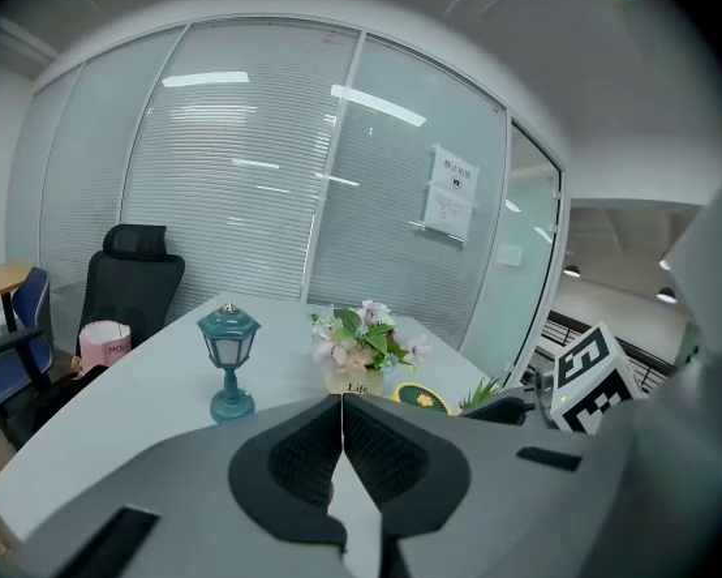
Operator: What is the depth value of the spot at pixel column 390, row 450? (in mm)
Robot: 62 millimeters.
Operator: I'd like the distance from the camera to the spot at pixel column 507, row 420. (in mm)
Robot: The camera is 176 millimeters from the spot at pixel column 507, row 420.
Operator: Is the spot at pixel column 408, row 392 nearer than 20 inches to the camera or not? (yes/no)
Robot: yes
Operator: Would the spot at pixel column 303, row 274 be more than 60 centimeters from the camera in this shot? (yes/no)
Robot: yes
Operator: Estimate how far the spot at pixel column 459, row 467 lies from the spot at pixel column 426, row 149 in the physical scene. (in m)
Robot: approx 1.255 meters
